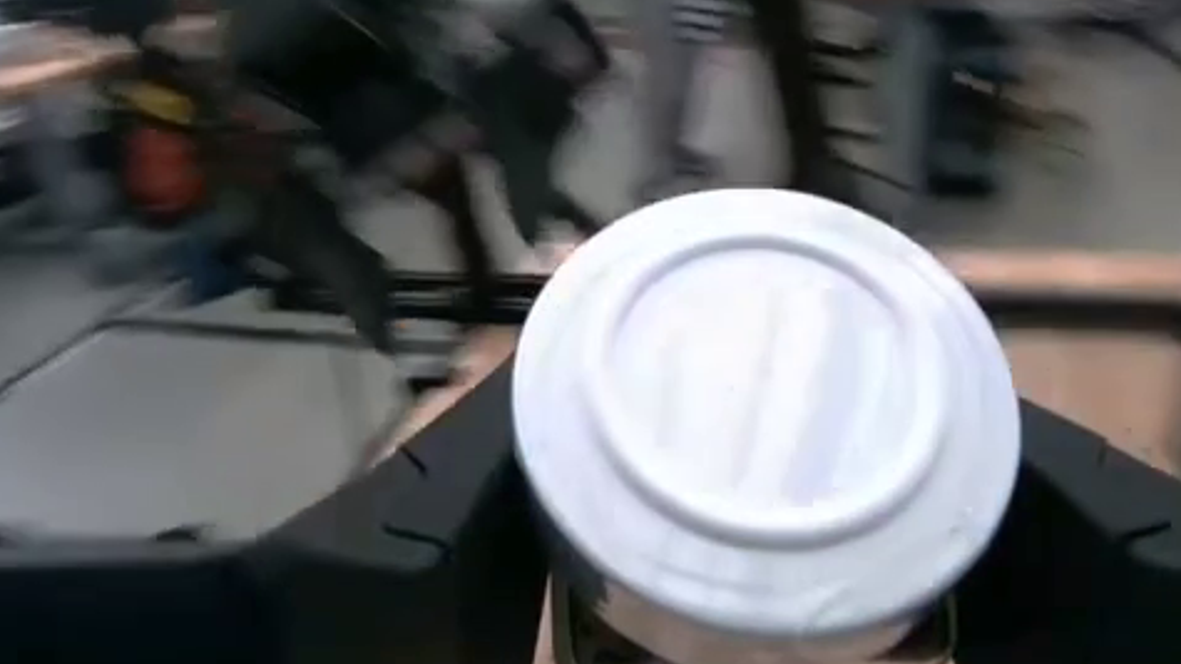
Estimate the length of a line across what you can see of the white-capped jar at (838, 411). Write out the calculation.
Real size ≈ 4.5 cm
Opposite edges: (532, 488), (1004, 370)
Size in the image = √((1004 − 532)² + (488 − 370)²) = 487 px
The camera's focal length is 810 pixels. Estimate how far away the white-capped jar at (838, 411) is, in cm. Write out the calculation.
Depth = focal length × real size ÷ size in the image = 810 × 4.5 ÷ 487 = 7.5 cm
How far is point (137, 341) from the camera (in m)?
2.429
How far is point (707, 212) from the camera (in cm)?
8.5
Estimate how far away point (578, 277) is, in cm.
8.1
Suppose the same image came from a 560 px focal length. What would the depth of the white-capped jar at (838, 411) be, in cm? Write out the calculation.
Depth = focal length × real size ÷ size in the image = 560 × 4.5 ÷ 487 = 5.2 cm
